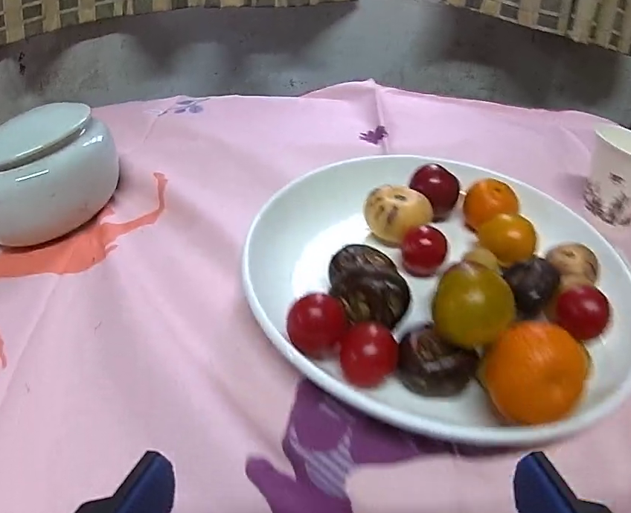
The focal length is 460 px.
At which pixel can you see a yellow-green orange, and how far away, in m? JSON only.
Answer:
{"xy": [471, 301], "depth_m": 0.191}

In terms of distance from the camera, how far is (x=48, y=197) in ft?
0.995

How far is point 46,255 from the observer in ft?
1.029

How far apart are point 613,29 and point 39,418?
1.074 meters

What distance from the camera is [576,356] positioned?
0.167 metres

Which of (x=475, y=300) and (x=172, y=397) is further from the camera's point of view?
(x=172, y=397)

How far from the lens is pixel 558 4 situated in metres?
0.683

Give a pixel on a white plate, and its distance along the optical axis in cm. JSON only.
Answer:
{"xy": [283, 211], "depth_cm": 30.7}

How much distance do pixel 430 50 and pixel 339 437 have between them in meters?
0.923

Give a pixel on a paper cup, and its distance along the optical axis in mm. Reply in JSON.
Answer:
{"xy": [625, 174], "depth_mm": 315}

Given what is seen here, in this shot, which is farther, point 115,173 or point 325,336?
point 115,173

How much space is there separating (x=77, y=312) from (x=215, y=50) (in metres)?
0.800

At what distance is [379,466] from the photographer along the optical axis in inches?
7.53

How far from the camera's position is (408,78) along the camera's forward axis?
3.123 ft

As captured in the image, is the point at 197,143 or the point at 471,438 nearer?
the point at 471,438

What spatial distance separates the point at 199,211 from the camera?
33.9 cm

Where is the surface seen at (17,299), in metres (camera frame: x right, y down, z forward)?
(-0.210, 0.022, 0.272)

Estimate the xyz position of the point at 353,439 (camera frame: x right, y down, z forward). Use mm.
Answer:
(18, 86, 202)

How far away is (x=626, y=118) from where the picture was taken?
3.103 ft

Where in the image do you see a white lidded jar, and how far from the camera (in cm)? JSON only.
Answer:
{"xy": [43, 184], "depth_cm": 29.7}

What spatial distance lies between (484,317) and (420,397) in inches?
2.06
